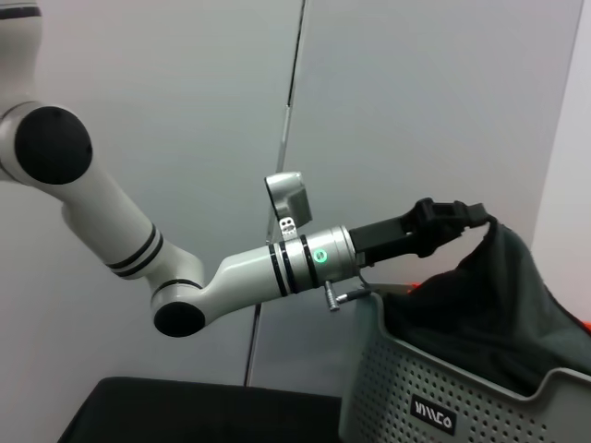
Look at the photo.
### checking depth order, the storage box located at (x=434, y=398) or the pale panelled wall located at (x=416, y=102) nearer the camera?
storage box

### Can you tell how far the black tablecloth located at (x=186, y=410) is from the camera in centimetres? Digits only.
71.1

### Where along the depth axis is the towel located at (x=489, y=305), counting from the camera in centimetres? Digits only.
59.0

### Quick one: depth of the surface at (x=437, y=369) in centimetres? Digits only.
54.3

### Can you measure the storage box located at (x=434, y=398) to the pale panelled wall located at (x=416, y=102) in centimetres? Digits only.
41.7

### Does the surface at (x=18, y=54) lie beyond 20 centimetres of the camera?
yes

